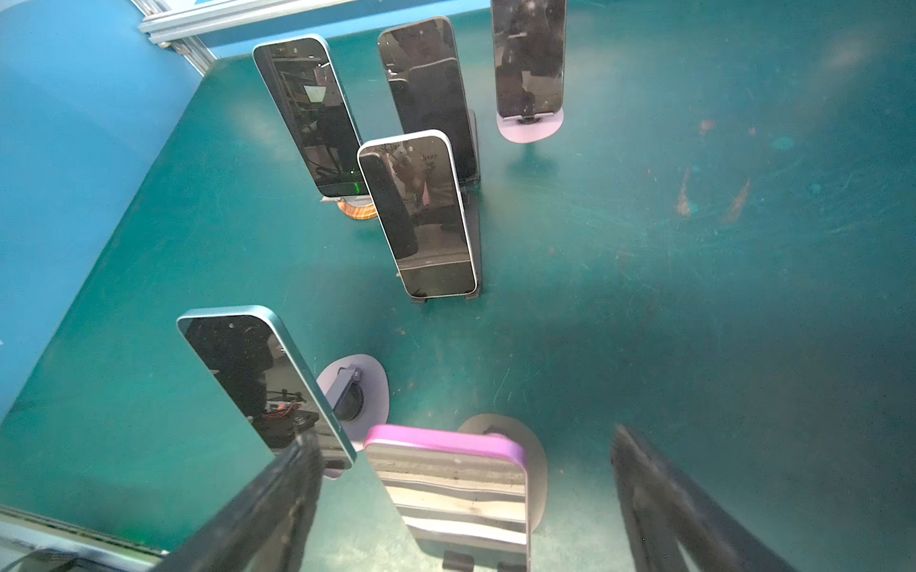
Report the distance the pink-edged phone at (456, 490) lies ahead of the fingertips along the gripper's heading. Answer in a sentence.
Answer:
The forward distance from the fingertips along the approach axis to the pink-edged phone at (456, 490) is 27mm.
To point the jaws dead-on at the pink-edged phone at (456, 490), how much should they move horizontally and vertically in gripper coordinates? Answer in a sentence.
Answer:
Aligning the claw with the pink-edged phone at (456, 490) in gripper coordinates takes 1mm left and 67mm down.
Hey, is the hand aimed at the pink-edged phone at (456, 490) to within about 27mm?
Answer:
No.
